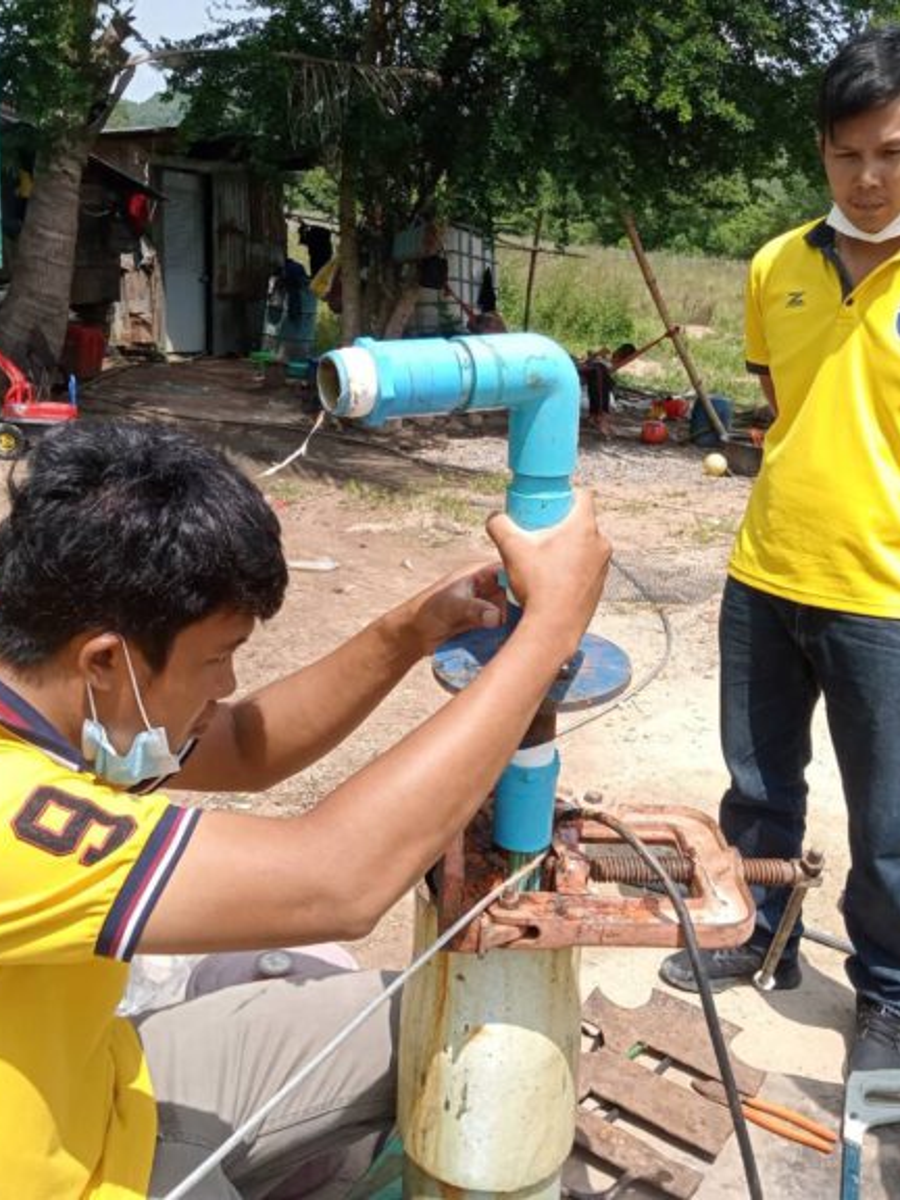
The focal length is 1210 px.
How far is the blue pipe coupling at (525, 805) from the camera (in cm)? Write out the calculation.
Edge pixels: (531, 747), (519, 854)
Physical span ≈ 14.3 cm
Span in the image = √((531 − 519)² + (854 − 747)²) = 108 px
Depth = focal length × physical span / span in the image = 1210 × 14.3 / 108 = 160.2 cm
